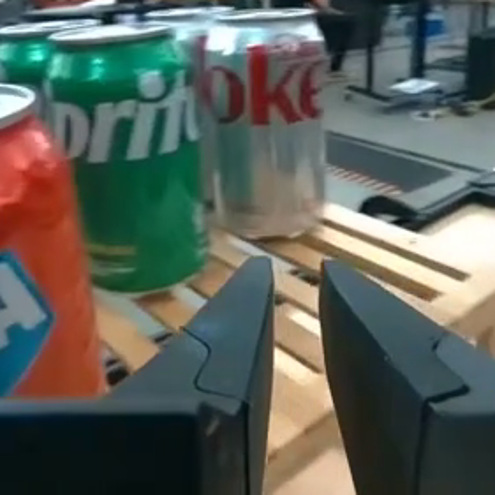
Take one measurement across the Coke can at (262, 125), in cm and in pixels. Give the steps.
Physical span ≈ 12.0 cm
Edge pixels: (262, 11), (262, 236)
Apparent span = 236 - 11 = 225 px
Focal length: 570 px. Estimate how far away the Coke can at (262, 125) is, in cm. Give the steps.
Distance from the camera = focal length * physical span / apparent span = 570 * 12.0 / 225 = 30.4 cm
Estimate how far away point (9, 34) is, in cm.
28.9
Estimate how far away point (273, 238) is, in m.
0.33
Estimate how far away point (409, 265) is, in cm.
29.0
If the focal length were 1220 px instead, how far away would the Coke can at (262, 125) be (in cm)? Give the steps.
Distance from the camera = focal length * physical span / apparent span = 1220 * 12.0 / 225 = 65.1 cm
